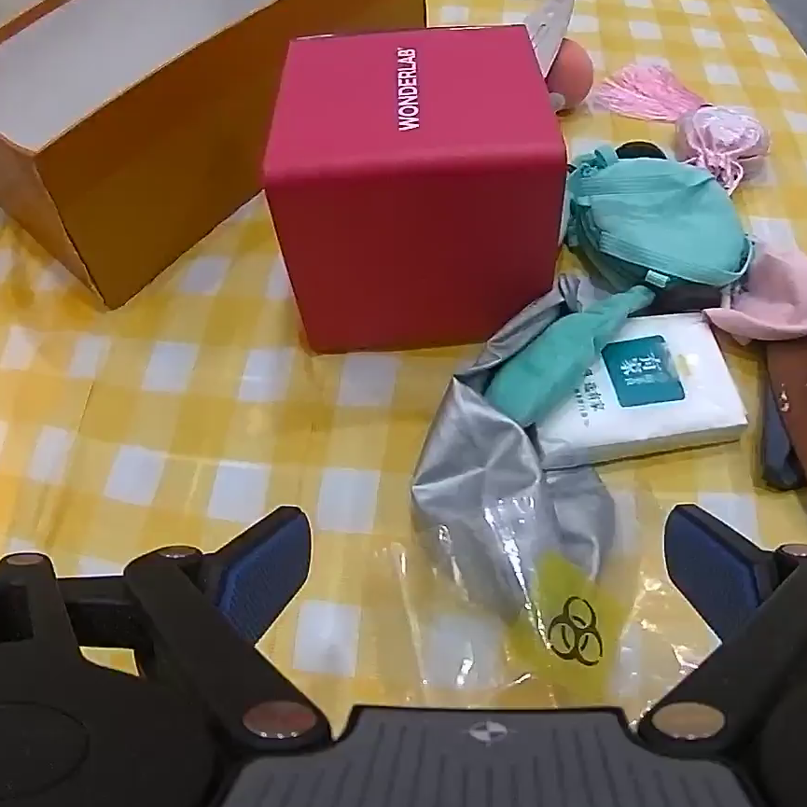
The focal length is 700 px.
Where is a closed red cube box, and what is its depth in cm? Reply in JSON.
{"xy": [417, 187], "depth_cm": 26.6}
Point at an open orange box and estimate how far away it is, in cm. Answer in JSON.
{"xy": [174, 101], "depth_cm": 32.7}
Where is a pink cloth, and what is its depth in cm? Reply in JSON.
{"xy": [786, 298], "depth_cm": 33.4}
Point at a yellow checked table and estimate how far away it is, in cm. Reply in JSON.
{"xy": [109, 401], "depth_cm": 32.8}
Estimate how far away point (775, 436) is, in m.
0.304
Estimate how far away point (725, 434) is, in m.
0.310
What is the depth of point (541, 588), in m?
0.247
